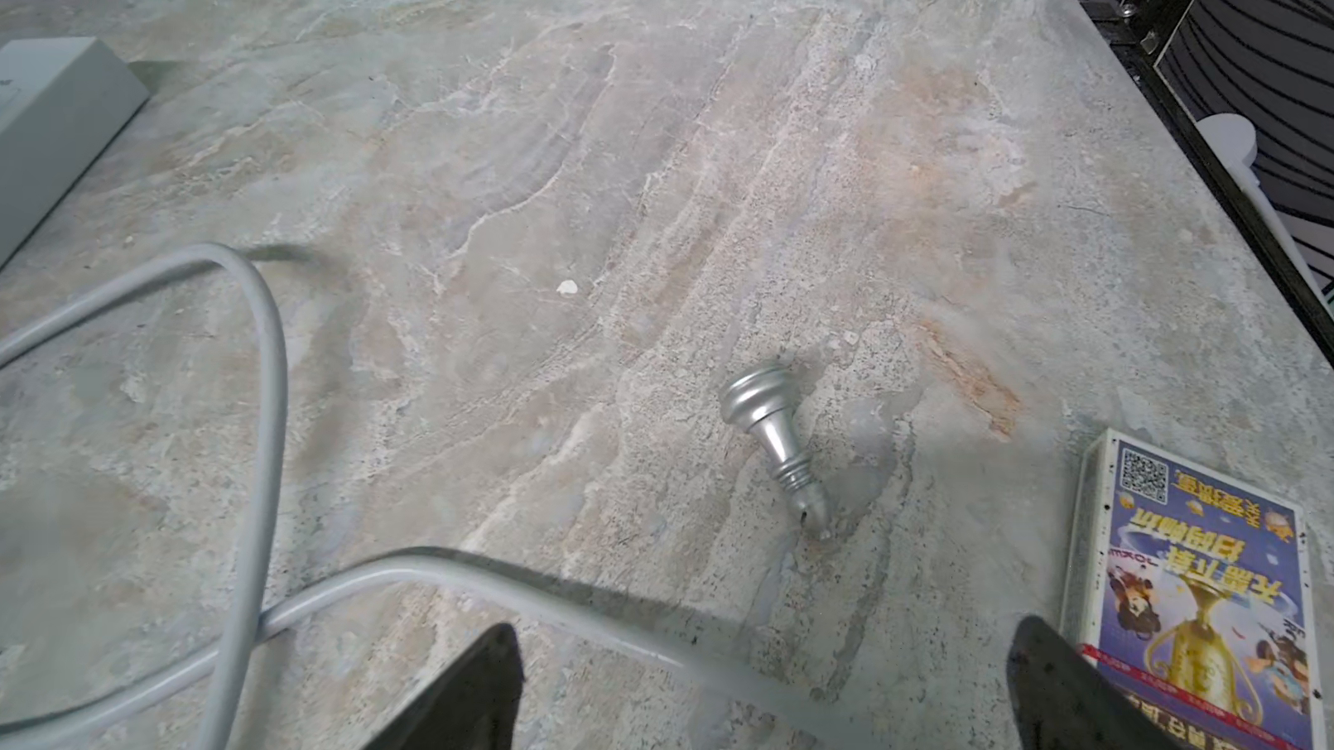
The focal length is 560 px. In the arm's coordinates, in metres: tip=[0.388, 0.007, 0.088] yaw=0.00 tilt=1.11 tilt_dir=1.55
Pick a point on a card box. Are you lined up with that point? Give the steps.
Card box: at (1201, 616)
Going straight down, the gripper lands at: (741, 704)
Offset right in the picture ≈ 0.133 m
Offset up in the picture ≈ 0.021 m
Picture right, in the arm's axes = (cos(yaw), sin(yaw)) = (cos(0.00), sin(0.00)) = (1.000, 0.000)
Picture up, in the arm's axes = (-sin(yaw), cos(yaw)) = (0.000, 1.000)
Move = offset right × picture right + offset up × picture up = 0.133 × (1.000, 0.000) + 0.021 × (0.000, 1.000) = (0.133, 0.021) m
Goal = tip + move = (0.388, 0.007) + (0.133, 0.021) = (0.521, 0.028) m
Length of the move = √(0.133² + 0.021²) = 0.135 m
Lined up (within 0.02 m)? 0.135 ≥ 0.02, so no
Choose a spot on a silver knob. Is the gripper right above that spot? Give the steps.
Silver knob: at (772, 434)
Going straight down, the gripper lands at: (741, 704)
Offset right in the picture ≈ 0.009 m
Offset up in the picture ≈ 0.073 m
Picture right, in the arm's axes = (cos(yaw), sin(yaw)) = (cos(0.00), sin(0.00)) = (1.000, 0.000)
Picture up, in the arm's axes = (-sin(yaw), cos(yaw)) = (0.000, 1.000)
Move = offset right × picture right + offset up × picture up = 0.009 × (1.000, 0.000) + 0.073 × (0.000, 1.000) = (0.009, 0.073) m
Goal = tip + move = (0.388, 0.007) + (0.009, 0.073) = (0.397, 0.080) m
Length of the move = √(0.009² + 0.073²) = 0.074 m
Lined up (within 0.02 m)? 0.074 ≥ 0.02, so no
